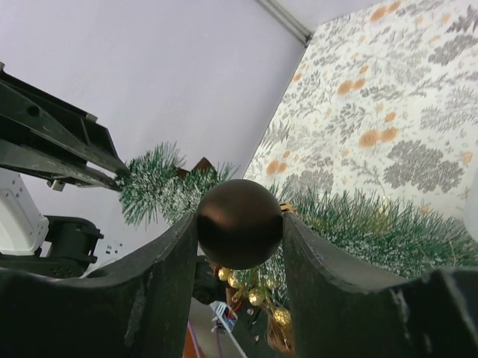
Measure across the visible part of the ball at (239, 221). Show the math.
Actual size: about 4.4 cm
Endpoints: (239, 180), (239, 269)
Apparent size = 269 - 180 = 89 px
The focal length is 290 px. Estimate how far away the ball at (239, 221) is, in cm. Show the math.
Depth = focal length * actual size / apparent size = 290 * 4.4 / 89 = 14.3 cm
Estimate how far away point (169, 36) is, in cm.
79.4
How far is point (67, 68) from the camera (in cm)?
70.9
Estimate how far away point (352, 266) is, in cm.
7.9
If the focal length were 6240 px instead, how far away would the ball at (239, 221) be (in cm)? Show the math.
Depth = focal length * actual size / apparent size = 6240 * 4.4 / 89 = 308.5 cm
